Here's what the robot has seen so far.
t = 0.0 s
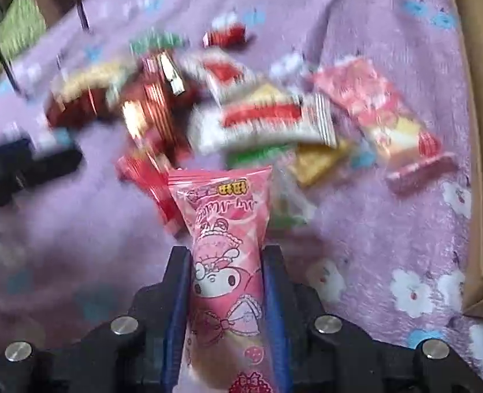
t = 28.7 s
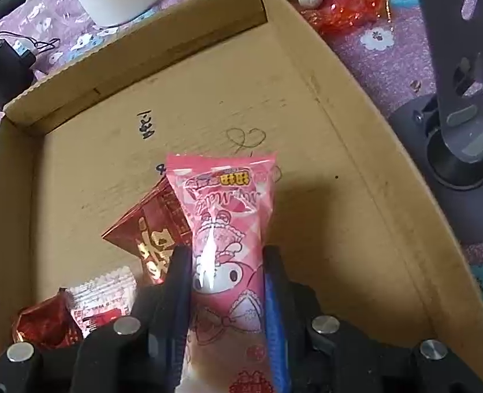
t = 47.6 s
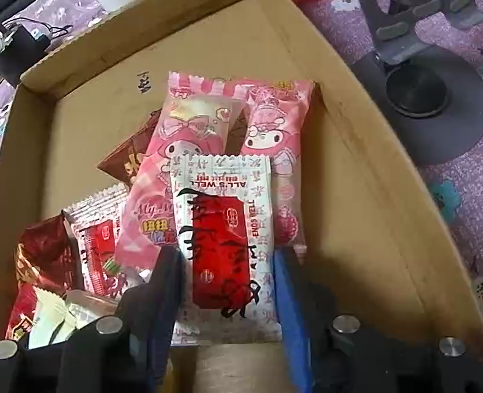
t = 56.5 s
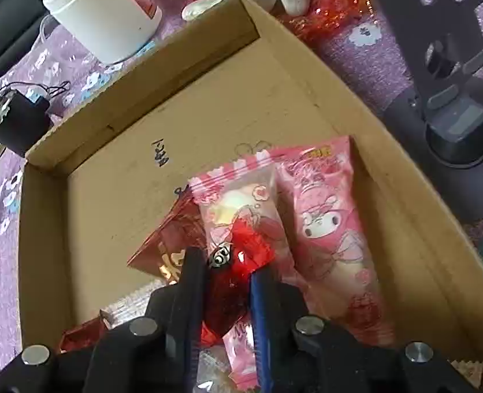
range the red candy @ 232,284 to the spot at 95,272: 0.130 m
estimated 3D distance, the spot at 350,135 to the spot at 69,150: 0.203 m
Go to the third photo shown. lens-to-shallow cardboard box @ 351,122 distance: 0.147 m
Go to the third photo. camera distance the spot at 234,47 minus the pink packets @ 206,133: 0.065 m
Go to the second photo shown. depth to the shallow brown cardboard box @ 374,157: 0.137 m
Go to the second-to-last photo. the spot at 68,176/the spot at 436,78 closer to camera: The spot at 436,78
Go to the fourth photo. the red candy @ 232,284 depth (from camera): 0.115 m
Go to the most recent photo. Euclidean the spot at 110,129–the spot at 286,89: 0.132 m
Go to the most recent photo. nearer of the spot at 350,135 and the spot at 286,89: The spot at 350,135
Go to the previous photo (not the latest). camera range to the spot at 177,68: 0.224 m
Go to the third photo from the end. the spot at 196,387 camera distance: 0.103 m
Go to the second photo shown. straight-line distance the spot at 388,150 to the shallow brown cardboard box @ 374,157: 0.013 m
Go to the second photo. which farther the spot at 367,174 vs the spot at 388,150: The spot at 367,174
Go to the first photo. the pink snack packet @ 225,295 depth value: 0.109 m
